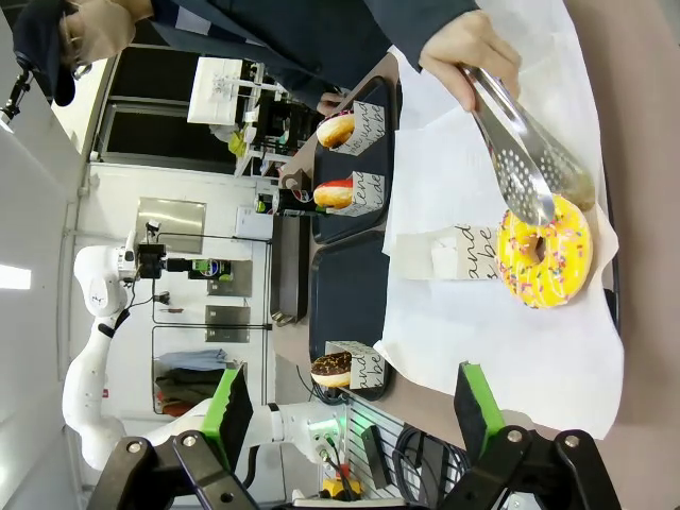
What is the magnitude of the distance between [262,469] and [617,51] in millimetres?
3732

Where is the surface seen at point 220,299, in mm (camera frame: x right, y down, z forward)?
(-1082, 328, 3340)

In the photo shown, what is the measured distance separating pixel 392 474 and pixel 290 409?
364mm

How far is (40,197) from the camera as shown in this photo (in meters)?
2.211

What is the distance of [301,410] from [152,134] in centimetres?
340.3

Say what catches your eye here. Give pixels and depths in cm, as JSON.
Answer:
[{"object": "yellow-iced donut", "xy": [544, 256], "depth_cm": 27.5}, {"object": "white paper sheet", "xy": [446, 320], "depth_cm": 41.8}, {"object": "empty paper sleeve", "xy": [452, 254], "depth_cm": 35.8}]

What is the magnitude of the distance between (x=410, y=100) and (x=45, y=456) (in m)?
3.428

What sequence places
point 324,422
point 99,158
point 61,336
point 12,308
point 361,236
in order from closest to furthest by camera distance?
point 361,236, point 324,422, point 12,308, point 61,336, point 99,158

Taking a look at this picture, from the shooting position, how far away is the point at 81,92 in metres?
2.837

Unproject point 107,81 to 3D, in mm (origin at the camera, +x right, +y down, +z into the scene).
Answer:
(-2381, -1854, 3117)

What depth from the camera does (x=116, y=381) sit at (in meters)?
3.032

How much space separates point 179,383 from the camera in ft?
10.343

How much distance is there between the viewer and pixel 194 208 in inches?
137.44

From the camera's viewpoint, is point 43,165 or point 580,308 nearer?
point 580,308

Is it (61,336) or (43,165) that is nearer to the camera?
(43,165)

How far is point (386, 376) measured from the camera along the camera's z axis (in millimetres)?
540

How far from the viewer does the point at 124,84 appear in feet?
10.744

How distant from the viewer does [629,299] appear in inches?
9.31
